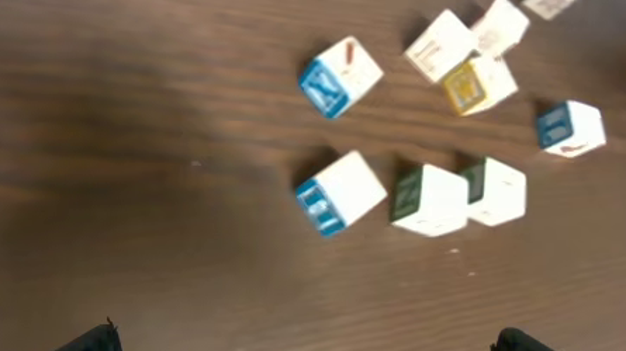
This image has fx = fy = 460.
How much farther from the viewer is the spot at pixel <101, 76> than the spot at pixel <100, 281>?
Roughly 33 mm
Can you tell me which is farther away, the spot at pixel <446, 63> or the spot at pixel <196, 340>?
The spot at pixel <446, 63>
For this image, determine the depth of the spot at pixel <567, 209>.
Roughly 341 mm
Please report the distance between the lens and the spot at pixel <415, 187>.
Roughly 259 mm
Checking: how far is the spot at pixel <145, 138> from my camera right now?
Roughly 230 mm
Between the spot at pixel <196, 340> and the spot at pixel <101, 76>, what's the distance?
Roughly 140 mm
